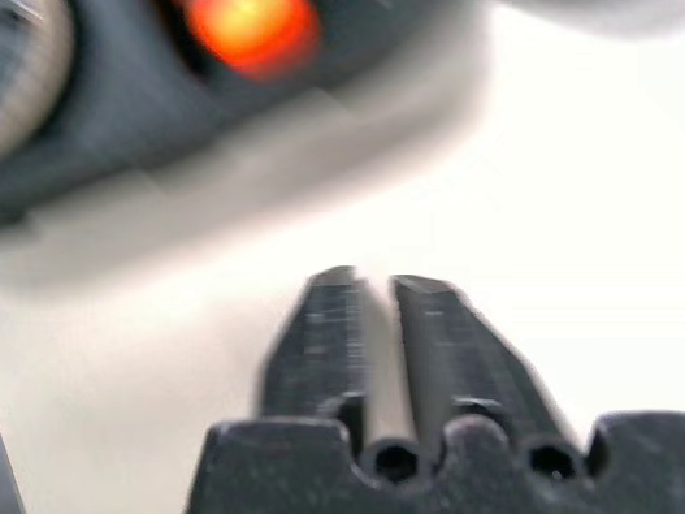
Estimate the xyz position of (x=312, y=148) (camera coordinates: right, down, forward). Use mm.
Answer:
(-7, -25, 123)

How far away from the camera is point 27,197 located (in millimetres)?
115

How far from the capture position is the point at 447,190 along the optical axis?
121 mm

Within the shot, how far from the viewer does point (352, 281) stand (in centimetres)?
10.1

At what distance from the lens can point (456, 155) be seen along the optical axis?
12.4cm

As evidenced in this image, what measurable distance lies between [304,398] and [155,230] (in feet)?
0.233

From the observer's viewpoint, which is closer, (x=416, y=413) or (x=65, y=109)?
(x=416, y=413)

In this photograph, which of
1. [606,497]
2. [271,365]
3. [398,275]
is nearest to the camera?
[606,497]

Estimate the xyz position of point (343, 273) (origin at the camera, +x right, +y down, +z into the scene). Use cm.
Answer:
(0.0, 0.3, 10.6)

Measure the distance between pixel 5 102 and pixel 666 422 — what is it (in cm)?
13.8

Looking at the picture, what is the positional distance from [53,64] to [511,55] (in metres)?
0.108

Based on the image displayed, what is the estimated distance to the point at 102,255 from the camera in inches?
4.64

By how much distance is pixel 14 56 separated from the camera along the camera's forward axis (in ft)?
0.391

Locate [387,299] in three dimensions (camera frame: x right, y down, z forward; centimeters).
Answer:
(1.0, 0.9, 11.0)

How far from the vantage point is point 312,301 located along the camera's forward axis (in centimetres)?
8.9

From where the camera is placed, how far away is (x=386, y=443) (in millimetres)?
59

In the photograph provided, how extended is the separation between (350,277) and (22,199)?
0.076m

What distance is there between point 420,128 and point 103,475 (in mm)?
103

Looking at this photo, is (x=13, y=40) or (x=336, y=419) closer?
(x=336, y=419)

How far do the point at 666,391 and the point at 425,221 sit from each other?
6.0 centimetres

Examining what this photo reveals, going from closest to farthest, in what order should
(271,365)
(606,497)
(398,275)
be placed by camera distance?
(606,497) < (271,365) < (398,275)

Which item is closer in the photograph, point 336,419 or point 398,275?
point 336,419

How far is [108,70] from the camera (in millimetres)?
116
